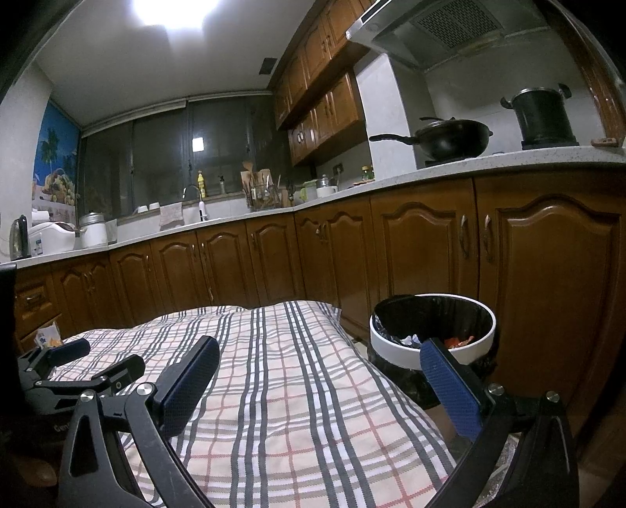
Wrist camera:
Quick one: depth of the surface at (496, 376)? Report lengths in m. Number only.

0.496

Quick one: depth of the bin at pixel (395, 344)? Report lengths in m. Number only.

0.281

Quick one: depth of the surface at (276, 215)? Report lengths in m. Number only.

1.674

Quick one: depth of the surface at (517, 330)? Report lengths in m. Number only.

0.434

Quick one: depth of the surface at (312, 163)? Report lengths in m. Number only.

2.254

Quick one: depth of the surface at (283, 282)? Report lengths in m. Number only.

1.758

